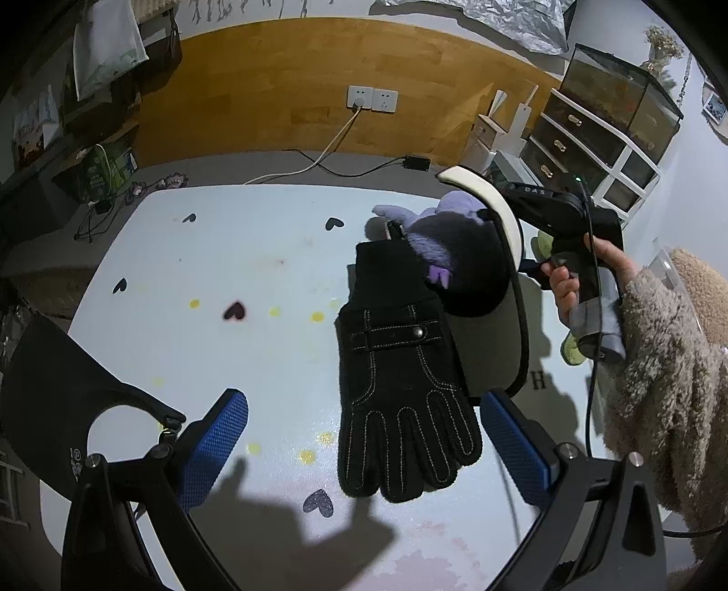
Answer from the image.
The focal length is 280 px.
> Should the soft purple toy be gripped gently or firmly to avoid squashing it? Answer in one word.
Gently
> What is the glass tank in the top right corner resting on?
A white-framed drawer unit
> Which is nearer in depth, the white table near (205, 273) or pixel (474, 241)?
Pixel (474, 241)
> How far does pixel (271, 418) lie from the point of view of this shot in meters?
0.253 m
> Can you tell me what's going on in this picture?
Two gripper jaws with blue pads reach over a white table holding a black glove, a purple plush toy and other dark items, while a person in a fuzzy sleeve holds a black device on the right.
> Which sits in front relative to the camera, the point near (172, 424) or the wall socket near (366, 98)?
The point near (172, 424)
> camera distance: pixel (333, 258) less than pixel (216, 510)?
No
